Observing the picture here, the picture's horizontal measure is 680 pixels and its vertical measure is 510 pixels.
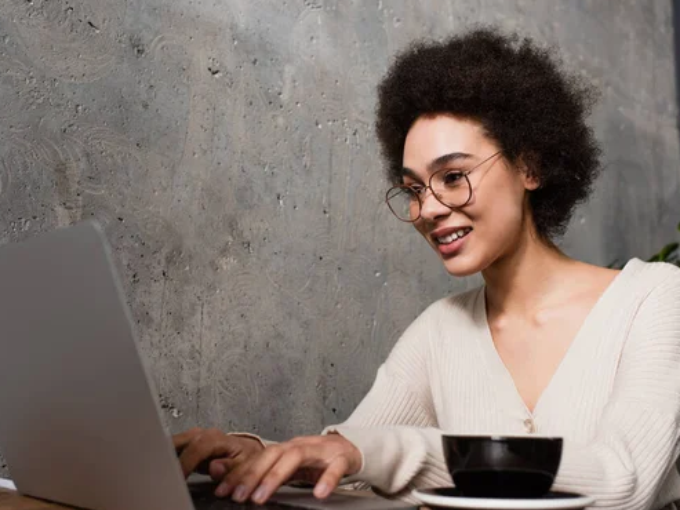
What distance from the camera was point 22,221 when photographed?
1379 mm

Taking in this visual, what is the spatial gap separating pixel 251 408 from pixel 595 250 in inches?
56.7

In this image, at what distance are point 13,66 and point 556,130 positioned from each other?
0.94m

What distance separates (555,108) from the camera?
1.58m

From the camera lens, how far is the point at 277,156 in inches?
70.4

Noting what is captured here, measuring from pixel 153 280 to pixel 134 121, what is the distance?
288mm

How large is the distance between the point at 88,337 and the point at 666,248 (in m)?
2.10

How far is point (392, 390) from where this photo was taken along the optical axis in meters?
1.60

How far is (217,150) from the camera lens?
1677mm

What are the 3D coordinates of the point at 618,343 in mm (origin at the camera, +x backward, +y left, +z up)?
(-1363, -446, -142)

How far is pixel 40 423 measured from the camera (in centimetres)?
89

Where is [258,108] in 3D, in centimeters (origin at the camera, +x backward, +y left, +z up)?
(-176, 17, 30)

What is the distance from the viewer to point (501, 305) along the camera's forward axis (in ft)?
5.34

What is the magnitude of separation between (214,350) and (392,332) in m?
0.53

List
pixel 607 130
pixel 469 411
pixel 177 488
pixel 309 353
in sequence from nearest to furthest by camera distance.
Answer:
pixel 177 488 < pixel 469 411 < pixel 309 353 < pixel 607 130

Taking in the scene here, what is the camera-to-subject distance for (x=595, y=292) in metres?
1.52

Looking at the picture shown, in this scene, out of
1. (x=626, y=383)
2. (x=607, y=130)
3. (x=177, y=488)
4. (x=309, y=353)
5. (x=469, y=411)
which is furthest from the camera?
(x=607, y=130)

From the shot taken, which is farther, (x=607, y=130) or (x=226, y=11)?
(x=607, y=130)

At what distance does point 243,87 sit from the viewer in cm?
174

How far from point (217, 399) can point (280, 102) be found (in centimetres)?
63

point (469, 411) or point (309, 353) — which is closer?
point (469, 411)

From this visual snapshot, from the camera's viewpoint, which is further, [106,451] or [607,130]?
[607,130]

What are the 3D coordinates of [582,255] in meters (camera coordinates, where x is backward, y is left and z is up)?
(-2.63, -0.75, 0.00)
